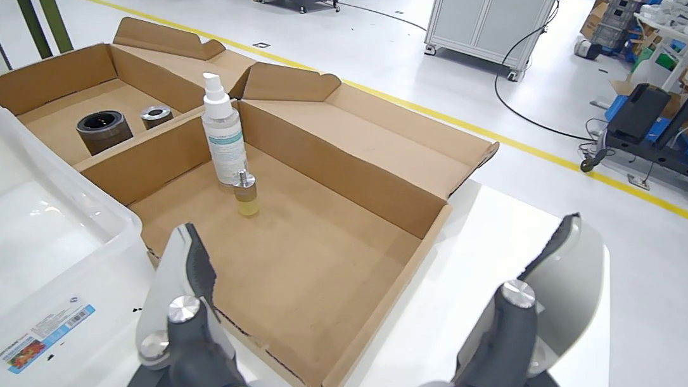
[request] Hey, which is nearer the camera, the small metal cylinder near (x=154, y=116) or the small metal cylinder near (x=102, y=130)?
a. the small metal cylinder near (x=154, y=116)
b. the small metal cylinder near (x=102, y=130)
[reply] b
